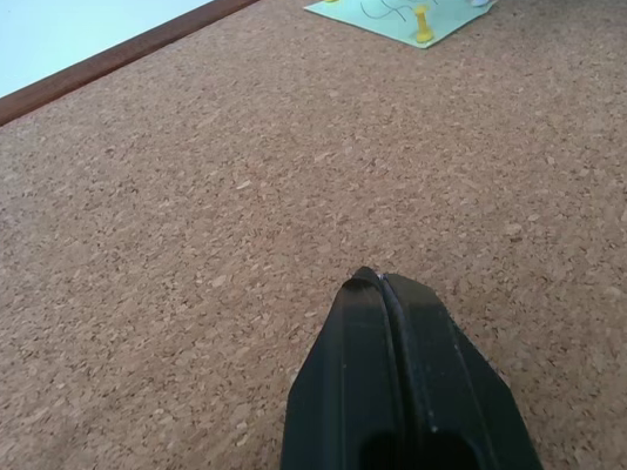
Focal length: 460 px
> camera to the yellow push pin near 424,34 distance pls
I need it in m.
0.184
